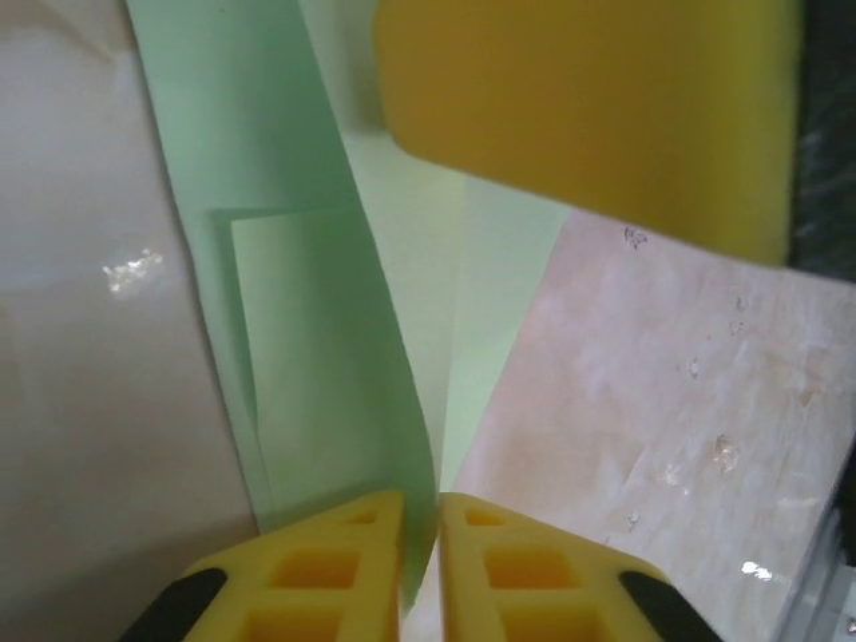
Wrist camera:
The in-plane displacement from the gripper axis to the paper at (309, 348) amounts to 1.9 centimeters left and 3.1 centimeters up.
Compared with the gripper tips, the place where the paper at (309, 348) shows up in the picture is higher.
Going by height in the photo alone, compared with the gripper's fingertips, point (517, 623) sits lower.
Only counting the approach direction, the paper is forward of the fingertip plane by 0.7 centimeters.
